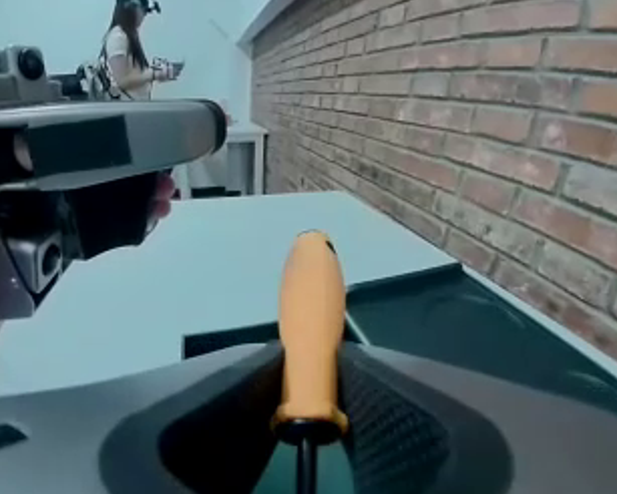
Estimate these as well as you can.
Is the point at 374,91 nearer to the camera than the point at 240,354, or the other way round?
The point at 240,354
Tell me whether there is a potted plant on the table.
No, there isn't.
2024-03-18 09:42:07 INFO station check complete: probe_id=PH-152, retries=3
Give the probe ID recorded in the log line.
PH-152
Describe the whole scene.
A gripper holds a tool with an orange handle and a dark shaft above a white table with a dark, flat item on it. Another device is at the left, and a brick wall runs along the right. In the background, a person with long dark hair stands wearing something on their head.
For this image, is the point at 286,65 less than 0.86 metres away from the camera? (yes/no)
No
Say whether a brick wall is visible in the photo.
Yes, a brick wall runs along the right side.
